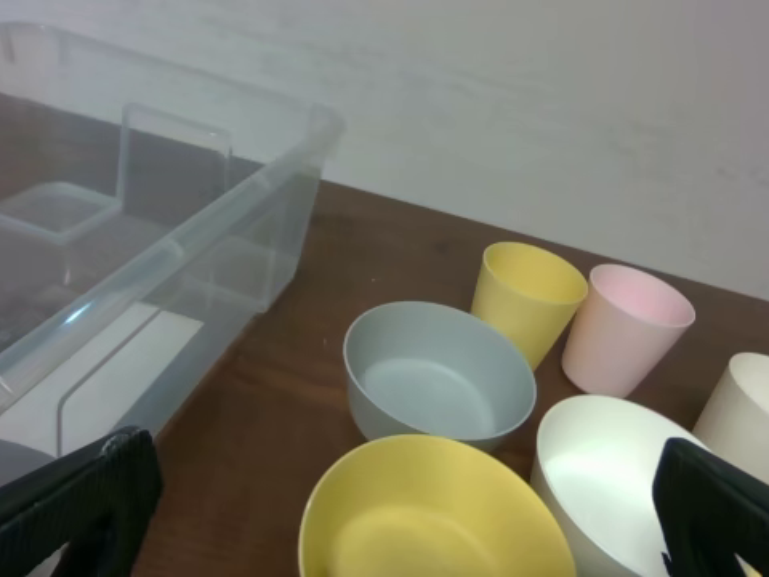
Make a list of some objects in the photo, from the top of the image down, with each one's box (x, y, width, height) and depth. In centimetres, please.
yellow cup: [471, 242, 117, 127], 40.1 cm
pink cup: [562, 264, 133, 133], 34.6 cm
gray bowl: [344, 301, 193, 149], 36.9 cm
white bowl: [532, 394, 170, 183], 32.7 cm
yellow bowl: [298, 434, 277, 143], 27.1 cm

